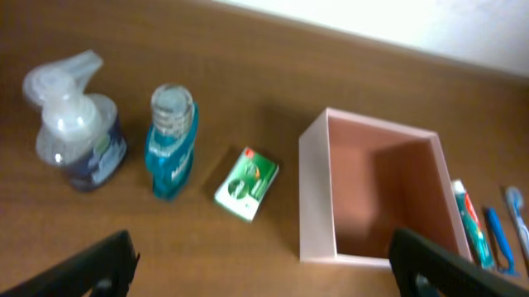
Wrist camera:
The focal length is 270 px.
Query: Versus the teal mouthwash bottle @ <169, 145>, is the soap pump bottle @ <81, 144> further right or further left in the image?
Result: left
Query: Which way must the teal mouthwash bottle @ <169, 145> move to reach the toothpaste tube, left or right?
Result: right
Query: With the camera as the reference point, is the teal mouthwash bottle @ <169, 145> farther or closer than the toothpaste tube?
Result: closer
